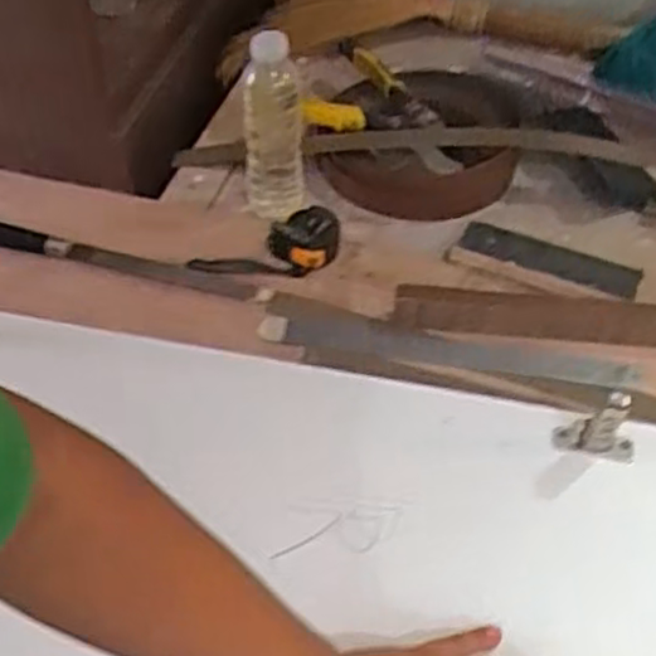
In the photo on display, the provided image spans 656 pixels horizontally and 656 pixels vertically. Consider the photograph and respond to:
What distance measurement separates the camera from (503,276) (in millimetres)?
857

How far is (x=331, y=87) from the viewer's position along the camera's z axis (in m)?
1.09

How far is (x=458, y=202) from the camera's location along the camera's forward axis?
0.93 m

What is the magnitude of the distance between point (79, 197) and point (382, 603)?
542 millimetres

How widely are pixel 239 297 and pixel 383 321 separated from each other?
13.5 centimetres

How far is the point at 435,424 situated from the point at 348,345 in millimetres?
125

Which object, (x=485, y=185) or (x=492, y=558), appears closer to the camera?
(x=492, y=558)

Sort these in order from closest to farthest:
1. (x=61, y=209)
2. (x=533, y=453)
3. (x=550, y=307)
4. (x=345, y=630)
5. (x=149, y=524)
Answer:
(x=149, y=524) < (x=345, y=630) < (x=533, y=453) < (x=550, y=307) < (x=61, y=209)

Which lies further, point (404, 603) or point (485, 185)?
point (485, 185)

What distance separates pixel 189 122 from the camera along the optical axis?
115.7 cm

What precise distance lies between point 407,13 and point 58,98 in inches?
17.13

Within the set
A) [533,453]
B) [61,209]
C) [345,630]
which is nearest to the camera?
[345,630]

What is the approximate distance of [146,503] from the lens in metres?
0.43

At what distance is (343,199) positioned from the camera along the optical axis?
94.8 centimetres

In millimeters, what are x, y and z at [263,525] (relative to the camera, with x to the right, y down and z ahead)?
(-47, 144, 651)

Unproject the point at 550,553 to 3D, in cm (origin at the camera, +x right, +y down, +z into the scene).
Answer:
(16.1, 16.3, 64.6)

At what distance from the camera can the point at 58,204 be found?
91.8 cm

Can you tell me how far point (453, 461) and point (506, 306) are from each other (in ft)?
0.58

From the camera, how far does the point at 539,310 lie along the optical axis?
0.81 meters

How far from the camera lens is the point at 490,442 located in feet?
2.31

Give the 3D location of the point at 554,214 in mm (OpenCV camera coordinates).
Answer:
(232, -115, 937)

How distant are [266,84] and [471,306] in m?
0.28

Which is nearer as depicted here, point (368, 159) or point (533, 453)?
point (533, 453)
